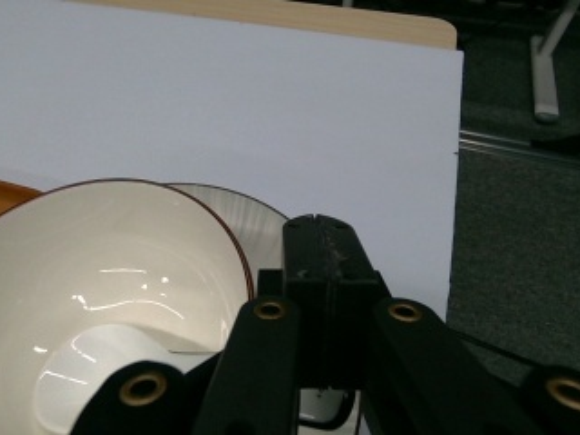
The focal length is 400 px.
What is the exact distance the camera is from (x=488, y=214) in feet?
3.684

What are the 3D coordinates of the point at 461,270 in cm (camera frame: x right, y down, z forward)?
(43.6, 13.6, 101.9)

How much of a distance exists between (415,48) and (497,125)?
46.17 inches

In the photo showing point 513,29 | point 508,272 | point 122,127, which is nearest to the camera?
point 122,127

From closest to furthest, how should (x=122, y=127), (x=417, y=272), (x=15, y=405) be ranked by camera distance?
(x=15, y=405) < (x=417, y=272) < (x=122, y=127)

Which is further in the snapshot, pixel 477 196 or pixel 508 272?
pixel 477 196

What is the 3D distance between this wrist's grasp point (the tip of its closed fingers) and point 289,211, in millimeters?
124

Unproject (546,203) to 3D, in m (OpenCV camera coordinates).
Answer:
(0.728, -0.039, 1.141)

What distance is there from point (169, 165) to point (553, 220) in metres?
1.171

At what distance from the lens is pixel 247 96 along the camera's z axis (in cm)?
30.1

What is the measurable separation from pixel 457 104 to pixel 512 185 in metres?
1.032

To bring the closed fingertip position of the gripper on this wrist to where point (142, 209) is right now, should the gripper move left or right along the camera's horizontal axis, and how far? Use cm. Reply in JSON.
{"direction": "left", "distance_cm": 6.4}

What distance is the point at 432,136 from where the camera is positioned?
27.7cm

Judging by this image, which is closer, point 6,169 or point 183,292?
point 183,292

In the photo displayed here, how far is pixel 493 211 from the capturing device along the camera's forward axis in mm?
1131

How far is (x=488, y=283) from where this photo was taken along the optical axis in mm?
997

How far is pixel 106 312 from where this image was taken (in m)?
0.166

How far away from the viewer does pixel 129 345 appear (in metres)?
0.164

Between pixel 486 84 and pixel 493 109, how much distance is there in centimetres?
15.1

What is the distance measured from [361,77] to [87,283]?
252 mm

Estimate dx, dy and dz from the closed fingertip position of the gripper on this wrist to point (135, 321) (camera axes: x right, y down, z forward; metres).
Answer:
(-0.072, 0.039, 0.055)

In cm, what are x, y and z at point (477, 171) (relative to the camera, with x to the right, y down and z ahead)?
(57.3, -14.1, 122.4)

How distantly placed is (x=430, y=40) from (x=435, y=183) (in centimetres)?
20.5

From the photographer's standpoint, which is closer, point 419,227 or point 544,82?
point 419,227

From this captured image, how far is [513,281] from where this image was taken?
3.272ft

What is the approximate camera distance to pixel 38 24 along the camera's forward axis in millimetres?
374

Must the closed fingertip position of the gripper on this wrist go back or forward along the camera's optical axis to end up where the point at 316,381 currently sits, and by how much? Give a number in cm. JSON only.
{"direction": "back", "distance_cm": 2.9}
